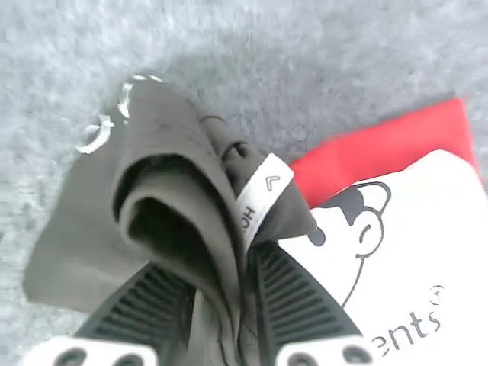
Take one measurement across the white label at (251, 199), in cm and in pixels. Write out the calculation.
True span: about 1.2 cm
Endpoints: (240, 192), (269, 210)
Span in pixels = sqrt((269 - 240)^2 + (210 - 192)^2) = 34 px
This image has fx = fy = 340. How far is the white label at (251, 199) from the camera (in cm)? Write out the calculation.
Depth = focal length * true span / span in pixels = 340 * 1.2 / 34 = 12.0 cm
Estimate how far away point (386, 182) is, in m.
0.19
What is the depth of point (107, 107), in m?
0.23
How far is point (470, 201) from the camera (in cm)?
19.8
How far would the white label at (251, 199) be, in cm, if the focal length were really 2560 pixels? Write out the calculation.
Depth = focal length * true span / span in pixels = 2560 * 1.2 / 34 = 90.4 cm
